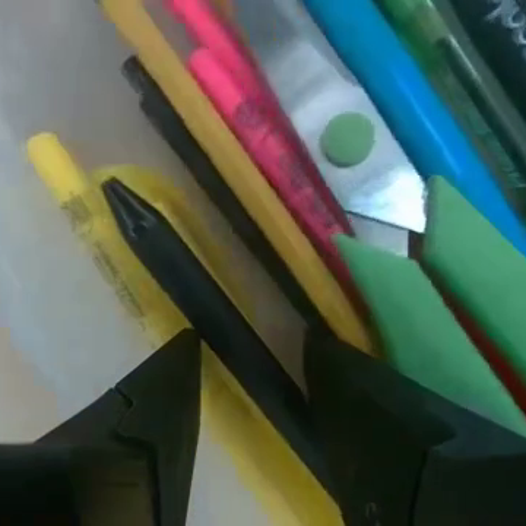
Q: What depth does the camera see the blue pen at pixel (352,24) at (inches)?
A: Maybe 4 inches.
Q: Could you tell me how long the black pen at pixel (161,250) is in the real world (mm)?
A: Looks like 76 millimeters.
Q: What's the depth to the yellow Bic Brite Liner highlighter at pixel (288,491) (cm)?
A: 12 centimeters, roughly.
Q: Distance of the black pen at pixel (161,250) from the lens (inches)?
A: Close to 4 inches.
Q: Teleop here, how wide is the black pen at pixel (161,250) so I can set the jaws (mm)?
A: 10 millimeters, roughly.
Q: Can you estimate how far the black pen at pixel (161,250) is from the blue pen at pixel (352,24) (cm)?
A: Around 6 centimeters.
